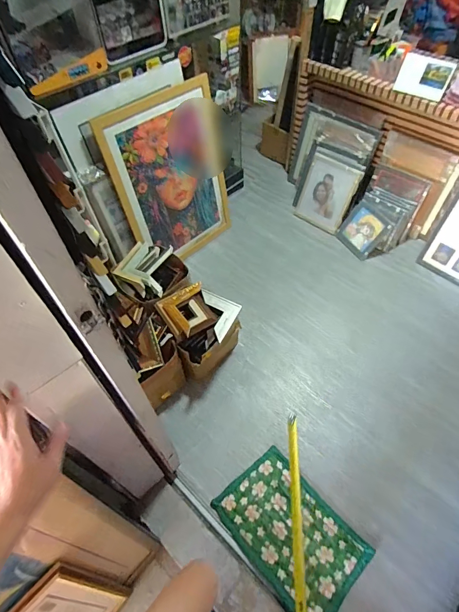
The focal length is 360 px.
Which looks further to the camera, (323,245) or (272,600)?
(323,245)

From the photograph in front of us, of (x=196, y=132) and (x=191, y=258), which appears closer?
(x=196, y=132)

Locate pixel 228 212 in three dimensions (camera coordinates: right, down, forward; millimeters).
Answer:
(-8, -592, 2263)

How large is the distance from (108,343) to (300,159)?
7.027ft

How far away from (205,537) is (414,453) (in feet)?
2.80

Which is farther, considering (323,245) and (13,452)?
(323,245)

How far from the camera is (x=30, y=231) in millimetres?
427

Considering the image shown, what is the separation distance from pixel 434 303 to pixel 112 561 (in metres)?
1.92

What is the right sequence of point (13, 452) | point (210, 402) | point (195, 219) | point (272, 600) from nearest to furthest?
1. point (13, 452)
2. point (272, 600)
3. point (210, 402)
4. point (195, 219)

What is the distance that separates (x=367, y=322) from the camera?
189.2 cm

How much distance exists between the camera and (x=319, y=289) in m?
2.06

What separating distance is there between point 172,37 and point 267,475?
6.263 ft

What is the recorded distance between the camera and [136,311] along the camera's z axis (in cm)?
149.5

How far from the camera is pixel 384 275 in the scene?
2.02 metres

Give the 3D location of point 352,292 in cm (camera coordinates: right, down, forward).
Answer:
(69.0, -7.6, 201.1)

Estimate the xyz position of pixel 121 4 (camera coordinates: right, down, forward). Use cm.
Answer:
(-42.6, -118.6, 141.1)

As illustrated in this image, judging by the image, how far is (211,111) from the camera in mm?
1826

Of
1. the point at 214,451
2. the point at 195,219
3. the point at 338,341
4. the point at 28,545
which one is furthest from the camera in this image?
the point at 195,219

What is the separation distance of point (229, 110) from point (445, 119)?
1094 millimetres

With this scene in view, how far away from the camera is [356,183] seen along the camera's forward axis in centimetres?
202.7

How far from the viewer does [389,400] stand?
1.50 meters

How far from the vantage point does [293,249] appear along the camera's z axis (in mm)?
2174

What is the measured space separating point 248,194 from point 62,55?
1.38 metres
